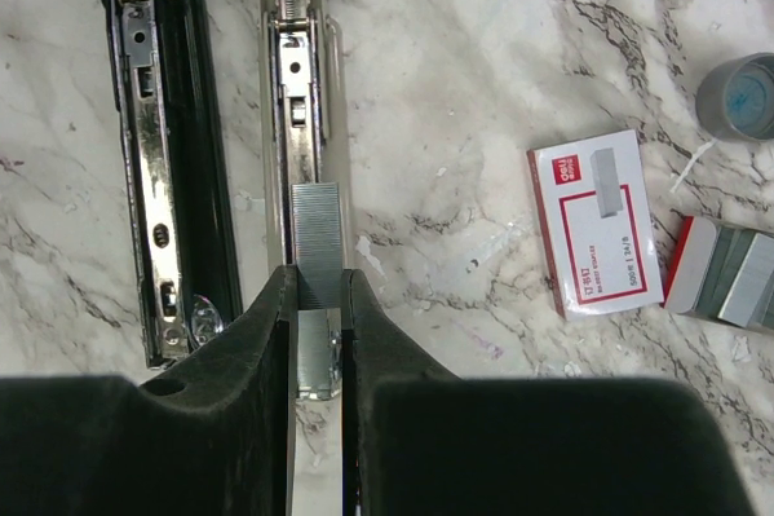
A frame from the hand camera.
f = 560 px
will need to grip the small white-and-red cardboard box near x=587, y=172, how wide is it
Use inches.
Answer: 1.6in
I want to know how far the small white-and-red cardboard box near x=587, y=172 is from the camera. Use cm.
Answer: Maybe 21.3cm.
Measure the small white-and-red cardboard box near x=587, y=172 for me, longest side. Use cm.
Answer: Estimated 6.7cm.
